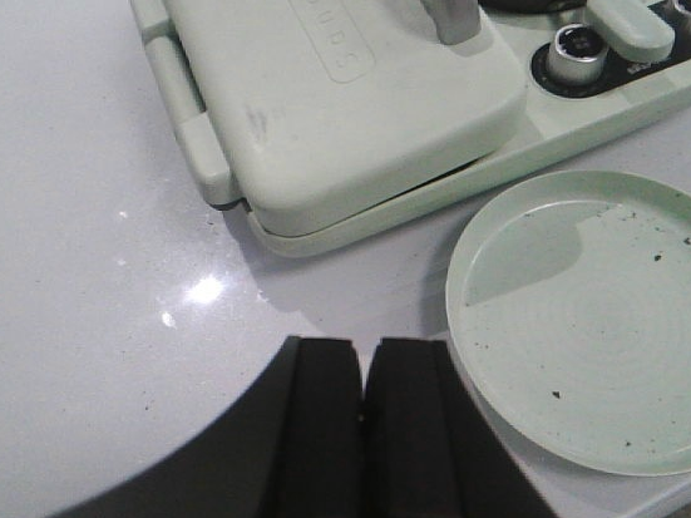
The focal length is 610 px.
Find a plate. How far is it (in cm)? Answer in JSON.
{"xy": [607, 299], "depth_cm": 36.8}
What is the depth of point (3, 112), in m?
0.478
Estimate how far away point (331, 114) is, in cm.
32.8
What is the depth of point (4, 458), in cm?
34.5
